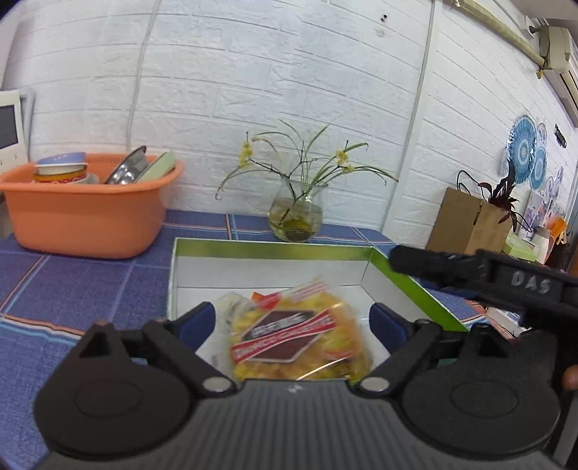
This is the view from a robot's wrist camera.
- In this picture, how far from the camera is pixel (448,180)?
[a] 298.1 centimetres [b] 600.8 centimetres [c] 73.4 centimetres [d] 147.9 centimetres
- [c] 73.4 centimetres
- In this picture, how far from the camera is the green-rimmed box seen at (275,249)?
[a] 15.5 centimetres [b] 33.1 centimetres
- [b] 33.1 centimetres
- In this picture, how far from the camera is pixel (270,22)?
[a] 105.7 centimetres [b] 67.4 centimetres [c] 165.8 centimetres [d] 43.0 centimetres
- [d] 43.0 centimetres
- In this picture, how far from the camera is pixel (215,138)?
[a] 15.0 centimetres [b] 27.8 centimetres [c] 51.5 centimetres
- [c] 51.5 centimetres
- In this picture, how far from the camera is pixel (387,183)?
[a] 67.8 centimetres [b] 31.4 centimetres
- [a] 67.8 centimetres
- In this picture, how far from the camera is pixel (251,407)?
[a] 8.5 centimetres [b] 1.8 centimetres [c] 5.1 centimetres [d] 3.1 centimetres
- [c] 5.1 centimetres
